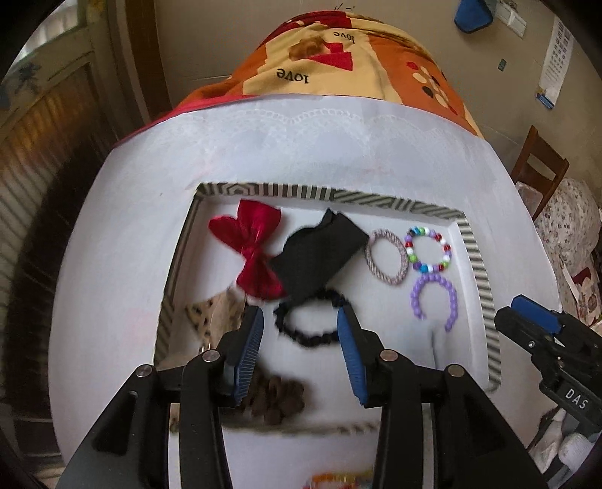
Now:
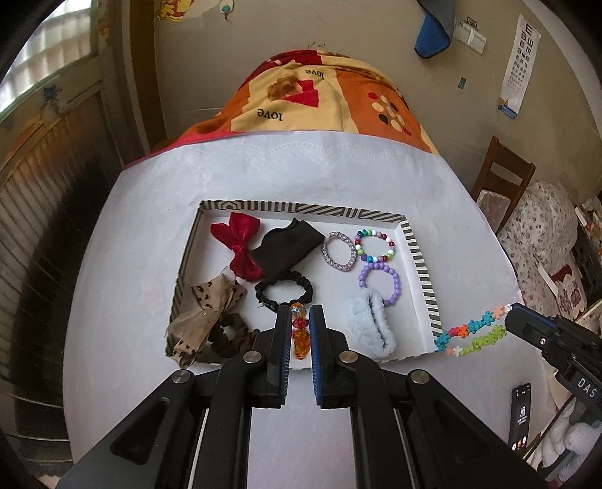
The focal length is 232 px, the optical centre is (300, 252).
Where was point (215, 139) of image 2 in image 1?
[222, 104]
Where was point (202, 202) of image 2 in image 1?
[201, 185]
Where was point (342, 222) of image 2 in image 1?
[390, 216]
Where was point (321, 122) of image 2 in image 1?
[358, 88]
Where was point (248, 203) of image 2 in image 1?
[265, 187]
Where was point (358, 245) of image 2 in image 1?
[409, 249]
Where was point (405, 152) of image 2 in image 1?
[455, 132]
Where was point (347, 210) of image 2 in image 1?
[397, 200]
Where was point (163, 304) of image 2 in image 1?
[149, 328]
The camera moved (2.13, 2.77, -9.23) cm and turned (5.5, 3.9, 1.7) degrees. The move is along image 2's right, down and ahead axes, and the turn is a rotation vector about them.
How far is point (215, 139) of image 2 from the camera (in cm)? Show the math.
Match in image 1: (222, 104)
Lens distortion: too large to triangulate
Depth ≈ 37.5 cm
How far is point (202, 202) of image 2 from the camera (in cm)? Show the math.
Match in image 1: (201, 185)
Lens distortion: too large to triangulate
Depth ≈ 31.6 cm
